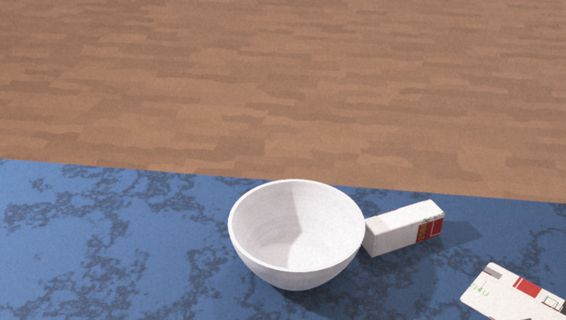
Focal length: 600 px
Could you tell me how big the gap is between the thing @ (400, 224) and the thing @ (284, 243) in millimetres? 12
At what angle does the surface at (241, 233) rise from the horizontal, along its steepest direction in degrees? 65
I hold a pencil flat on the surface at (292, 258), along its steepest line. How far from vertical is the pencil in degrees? 90
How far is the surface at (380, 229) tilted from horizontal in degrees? 1
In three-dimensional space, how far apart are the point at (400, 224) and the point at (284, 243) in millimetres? 97
